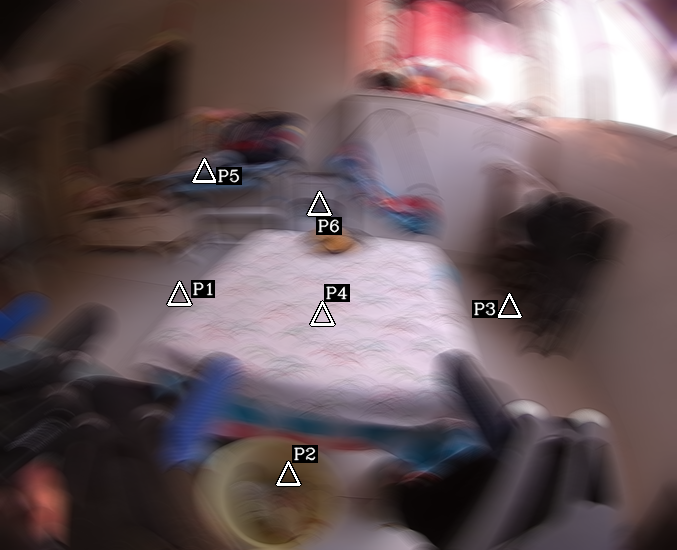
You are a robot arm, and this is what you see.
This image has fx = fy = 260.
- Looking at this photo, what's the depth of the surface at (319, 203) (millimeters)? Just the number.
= 1473
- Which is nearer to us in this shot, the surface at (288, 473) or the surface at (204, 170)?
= surface at (288, 473)
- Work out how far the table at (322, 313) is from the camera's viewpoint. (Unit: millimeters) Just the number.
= 438
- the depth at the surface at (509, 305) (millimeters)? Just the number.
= 1174
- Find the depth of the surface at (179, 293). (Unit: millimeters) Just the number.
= 1208
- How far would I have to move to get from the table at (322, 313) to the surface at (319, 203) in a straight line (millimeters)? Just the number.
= 1162
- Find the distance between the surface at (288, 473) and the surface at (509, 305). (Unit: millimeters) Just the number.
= 1286
